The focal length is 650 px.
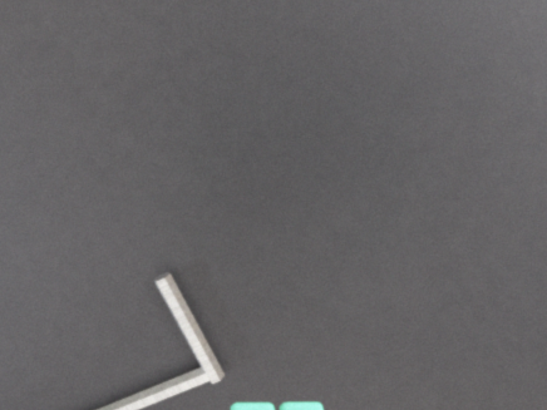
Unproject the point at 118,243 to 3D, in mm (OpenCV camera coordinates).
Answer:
(-34, 9, 143)

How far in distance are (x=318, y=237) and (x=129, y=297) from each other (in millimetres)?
44

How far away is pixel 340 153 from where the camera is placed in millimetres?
136

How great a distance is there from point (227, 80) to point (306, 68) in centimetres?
1.6

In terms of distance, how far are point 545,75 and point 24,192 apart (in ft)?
0.36

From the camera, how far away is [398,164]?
137 millimetres

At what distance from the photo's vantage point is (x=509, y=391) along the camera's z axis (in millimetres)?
152

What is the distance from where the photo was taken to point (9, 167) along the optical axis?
0.14 m

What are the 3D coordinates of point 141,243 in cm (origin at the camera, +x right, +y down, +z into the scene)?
(-2.9, 0.9, 14.3)

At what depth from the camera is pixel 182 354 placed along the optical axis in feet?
0.49

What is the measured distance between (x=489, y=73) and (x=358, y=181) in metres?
0.03

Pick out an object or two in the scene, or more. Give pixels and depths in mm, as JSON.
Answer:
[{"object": "hex key", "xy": [169, 386], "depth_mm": 149}]

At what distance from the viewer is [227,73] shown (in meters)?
0.13

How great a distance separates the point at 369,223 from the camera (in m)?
0.14

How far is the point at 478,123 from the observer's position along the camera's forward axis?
13.4cm
